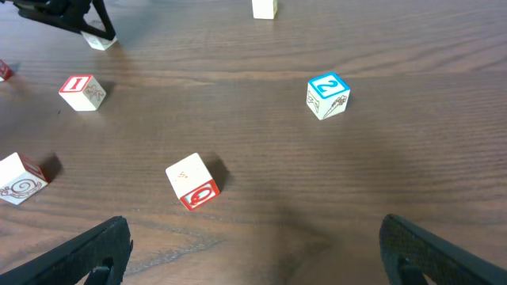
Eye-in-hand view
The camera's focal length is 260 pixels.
On which side, left or right, of the fingers is the white cube located at (328, 93)?

right

Check the distance from my fingertips to the block located at (191, 179). I need it in cm. Leave out the unit.

12.1

What distance is the swirl drawing located at (25, 187) from the camera at? I need it in cm. Leave out the unit.

23.4

sideways move needed to align with the swirl drawing located at (25, 187)? I need it in cm. Leave out the unit. Count right as positive.

-20.8

